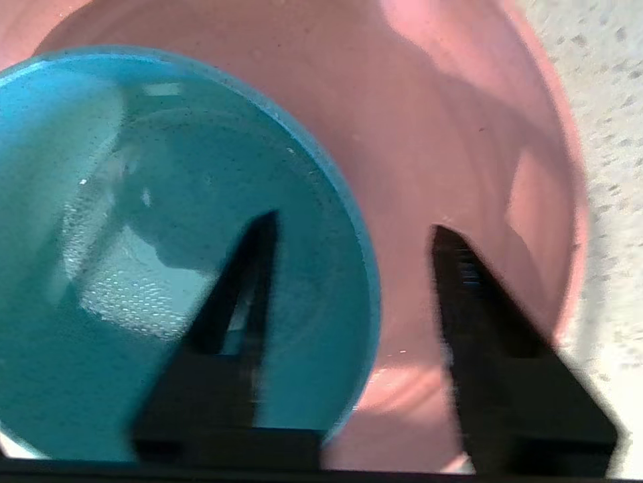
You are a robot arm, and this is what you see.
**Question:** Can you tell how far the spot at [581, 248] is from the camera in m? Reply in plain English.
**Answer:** It's 0.144 metres away.

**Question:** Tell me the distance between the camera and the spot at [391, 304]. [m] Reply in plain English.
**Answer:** It's about 0.153 metres away.

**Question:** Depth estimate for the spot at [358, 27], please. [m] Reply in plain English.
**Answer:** Depth: 0.131 metres.

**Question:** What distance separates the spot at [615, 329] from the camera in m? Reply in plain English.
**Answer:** Roughly 0.152 metres.

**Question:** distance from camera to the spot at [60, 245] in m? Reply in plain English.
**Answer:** The depth is 0.163 metres.

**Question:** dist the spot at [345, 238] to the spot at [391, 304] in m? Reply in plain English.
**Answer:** I get 0.028 metres.

